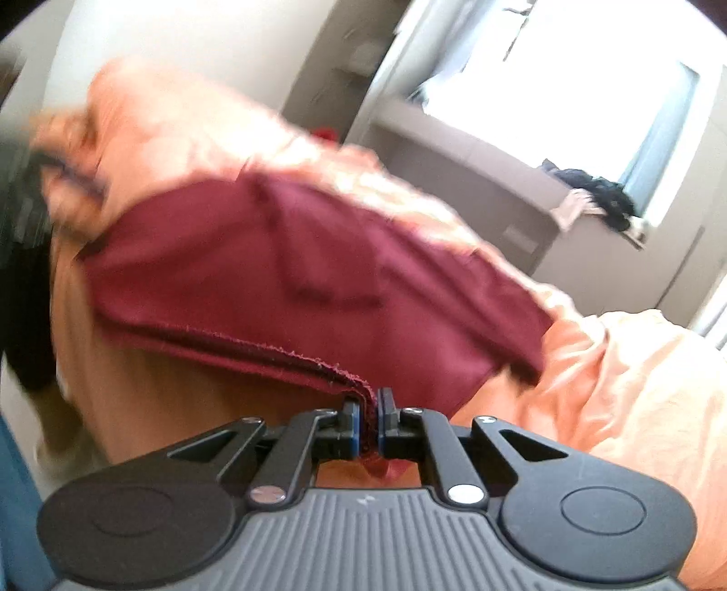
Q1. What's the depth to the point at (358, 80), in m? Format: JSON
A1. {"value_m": 2.206}

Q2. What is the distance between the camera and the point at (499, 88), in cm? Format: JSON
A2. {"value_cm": 203.7}

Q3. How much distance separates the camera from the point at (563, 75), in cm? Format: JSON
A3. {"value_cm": 179.8}

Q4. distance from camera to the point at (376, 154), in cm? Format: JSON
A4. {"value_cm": 225.2}

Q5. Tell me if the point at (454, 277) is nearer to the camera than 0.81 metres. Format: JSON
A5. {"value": true}

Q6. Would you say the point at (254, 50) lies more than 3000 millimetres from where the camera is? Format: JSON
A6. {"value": false}

